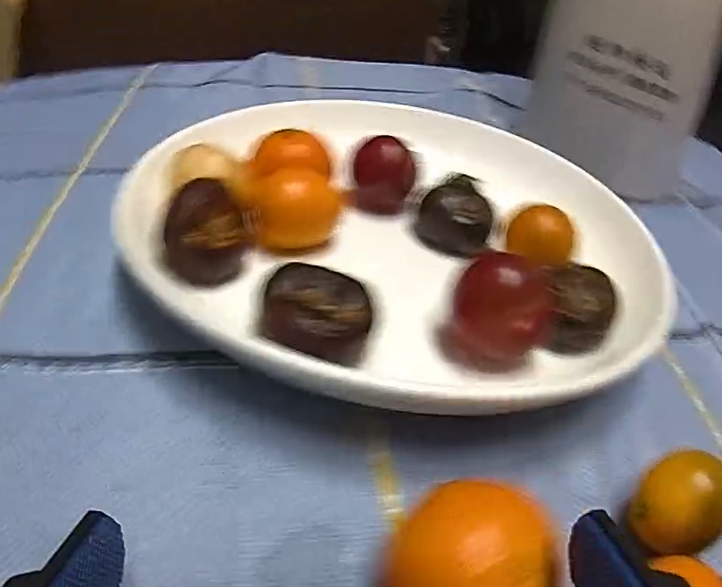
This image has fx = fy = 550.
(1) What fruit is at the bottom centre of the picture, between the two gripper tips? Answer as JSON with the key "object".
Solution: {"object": "orange"}
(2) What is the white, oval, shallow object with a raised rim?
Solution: A plate
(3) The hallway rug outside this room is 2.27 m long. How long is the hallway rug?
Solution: 2.27 m
(4) dist point (x=492, y=410) to the big orange located at (x=468, y=566)? (Unit: cm) Digits only.
Solution: 6.5
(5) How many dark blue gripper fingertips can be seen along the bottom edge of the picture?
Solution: There are two dark blue gripper fingertips.
